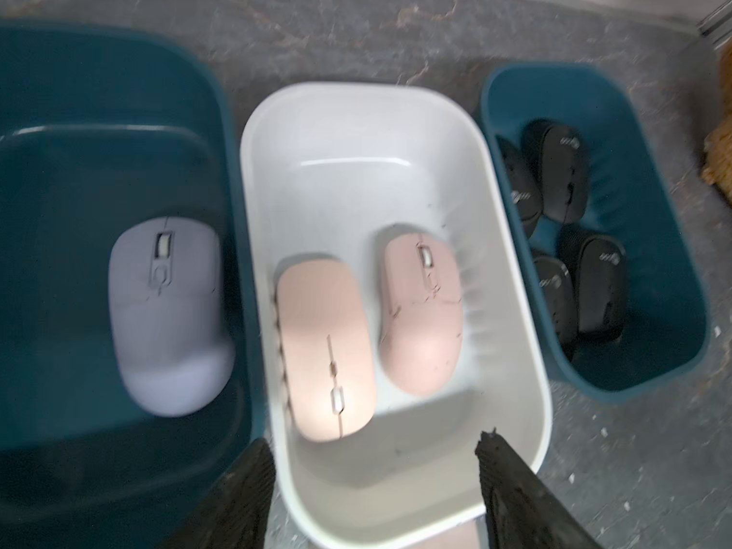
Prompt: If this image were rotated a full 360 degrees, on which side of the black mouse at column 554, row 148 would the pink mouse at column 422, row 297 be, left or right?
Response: left

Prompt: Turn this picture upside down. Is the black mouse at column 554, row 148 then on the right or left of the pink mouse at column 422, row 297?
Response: left

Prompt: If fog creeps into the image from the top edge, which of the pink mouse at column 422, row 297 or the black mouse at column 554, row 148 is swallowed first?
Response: the black mouse

